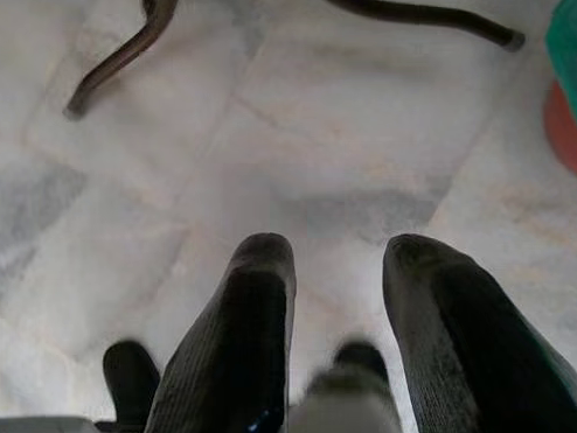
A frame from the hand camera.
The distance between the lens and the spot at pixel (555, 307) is 60.4 cm.
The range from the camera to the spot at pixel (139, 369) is 62.8 cm.
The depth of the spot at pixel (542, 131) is 63.0 cm.
